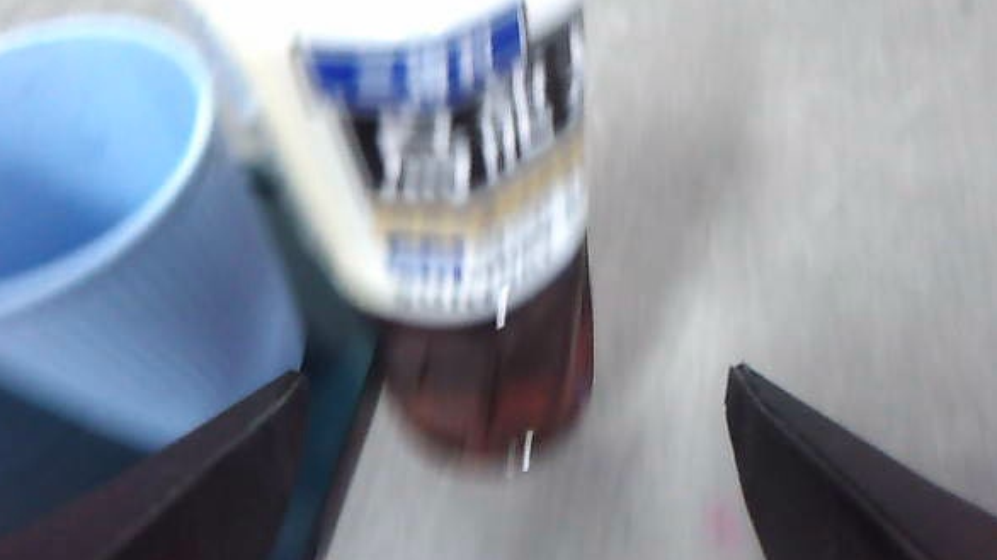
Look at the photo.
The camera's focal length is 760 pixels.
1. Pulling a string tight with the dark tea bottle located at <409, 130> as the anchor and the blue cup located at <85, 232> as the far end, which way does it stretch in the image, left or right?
left
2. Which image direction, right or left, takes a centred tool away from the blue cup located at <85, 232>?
right
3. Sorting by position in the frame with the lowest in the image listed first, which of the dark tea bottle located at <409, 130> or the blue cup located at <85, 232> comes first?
the blue cup
